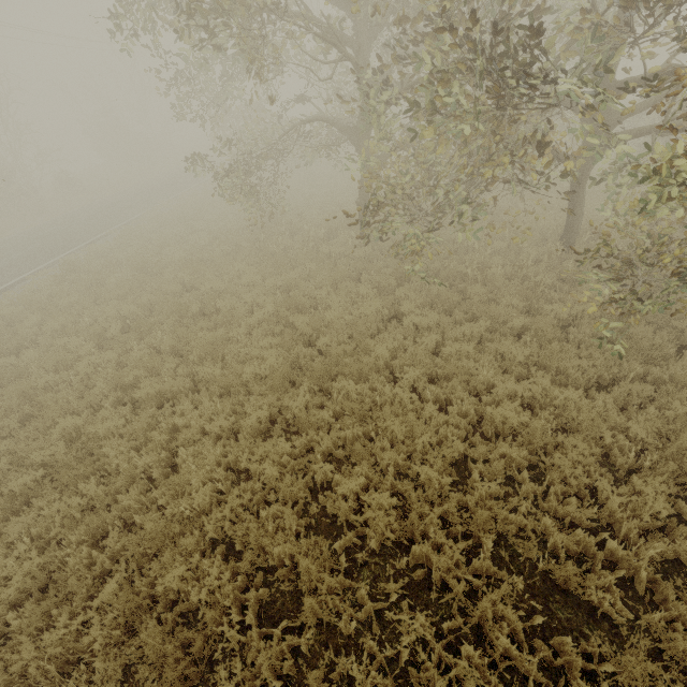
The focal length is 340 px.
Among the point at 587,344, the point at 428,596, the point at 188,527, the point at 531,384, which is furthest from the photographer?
the point at 587,344

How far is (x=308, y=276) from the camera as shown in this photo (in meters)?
11.2

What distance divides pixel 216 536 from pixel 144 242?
1537 centimetres

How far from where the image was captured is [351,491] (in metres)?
5.24

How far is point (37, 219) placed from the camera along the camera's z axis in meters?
23.9

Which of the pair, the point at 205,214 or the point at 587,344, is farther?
the point at 205,214

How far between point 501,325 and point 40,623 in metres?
9.23

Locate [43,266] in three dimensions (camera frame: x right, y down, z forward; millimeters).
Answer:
(-13422, -3434, 15367)

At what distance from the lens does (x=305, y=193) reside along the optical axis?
1986 cm

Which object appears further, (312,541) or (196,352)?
(196,352)

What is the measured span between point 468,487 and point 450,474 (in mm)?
352

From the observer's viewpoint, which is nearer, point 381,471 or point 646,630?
point 646,630

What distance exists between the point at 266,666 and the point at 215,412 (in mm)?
4191

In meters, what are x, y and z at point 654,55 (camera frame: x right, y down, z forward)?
(3.98, -3.69, 4.40)

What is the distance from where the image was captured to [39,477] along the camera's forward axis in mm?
6016

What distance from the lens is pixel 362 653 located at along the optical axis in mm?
3982

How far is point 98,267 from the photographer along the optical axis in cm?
1412

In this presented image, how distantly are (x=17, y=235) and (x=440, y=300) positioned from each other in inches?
983

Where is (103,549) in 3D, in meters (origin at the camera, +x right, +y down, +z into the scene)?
(-3.70, 3.17, 5.30)

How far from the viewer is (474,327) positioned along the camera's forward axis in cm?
740

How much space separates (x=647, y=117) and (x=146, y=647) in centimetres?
2681

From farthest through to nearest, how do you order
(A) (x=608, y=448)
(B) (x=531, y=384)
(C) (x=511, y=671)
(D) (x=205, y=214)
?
(D) (x=205, y=214), (B) (x=531, y=384), (A) (x=608, y=448), (C) (x=511, y=671)

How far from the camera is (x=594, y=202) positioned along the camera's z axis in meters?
13.4
